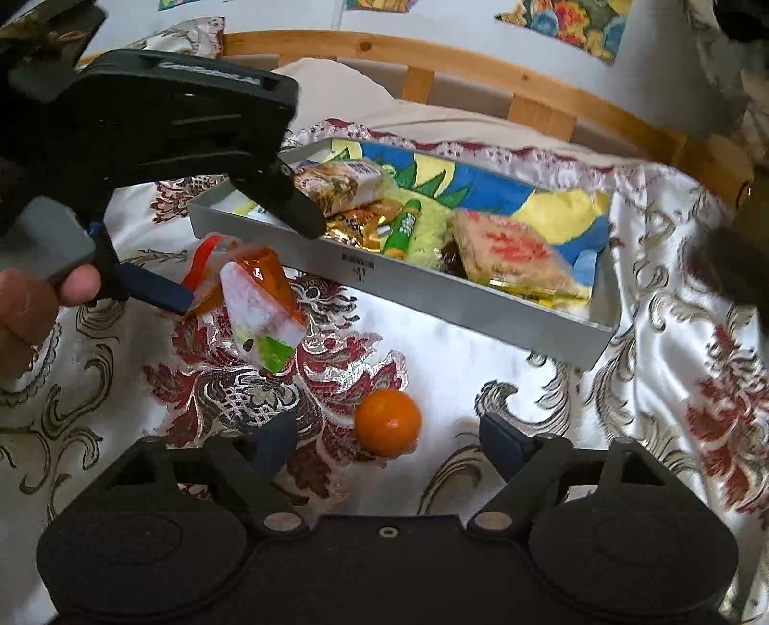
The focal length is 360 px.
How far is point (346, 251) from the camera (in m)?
0.225
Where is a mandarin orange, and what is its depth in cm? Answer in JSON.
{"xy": [387, 422], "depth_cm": 16.6}
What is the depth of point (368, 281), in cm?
23.4
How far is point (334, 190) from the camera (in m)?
0.257
